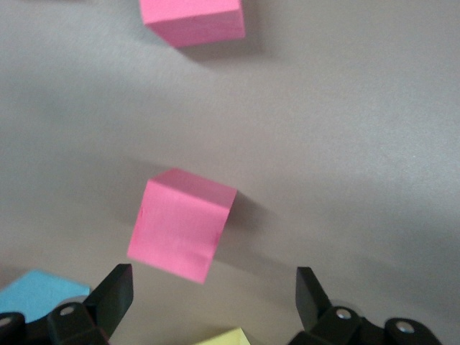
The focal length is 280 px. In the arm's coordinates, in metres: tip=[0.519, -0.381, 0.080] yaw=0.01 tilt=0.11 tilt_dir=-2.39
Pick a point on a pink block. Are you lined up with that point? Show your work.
Pink block: at (185, 206)
Going straight down, the gripper lands at: (228, 228)
Offset right in the picture ≈ -0.022 m
Offset up in the picture ≈ 0.038 m
Picture right, in the arm's axes = (cos(yaw), sin(yaw)) = (cos(0.01), sin(0.01)) = (1.000, 0.010)
Picture up, in the arm's axes = (-sin(yaw), cos(yaw)) = (-0.010, 1.000)
Move = offset right × picture right + offset up × picture up = -0.022 × (1.000, 0.010) + 0.038 × (-0.010, 1.000) = (-0.022, 0.038) m
Goal = tip + move = (0.519, -0.381) + (-0.022, 0.038) = (0.497, -0.343) m
Length of the move = √((-0.022)² + 0.038²) = 0.044 m
Lined up (within 0.02 m)? 0.044 ≥ 0.02, so no
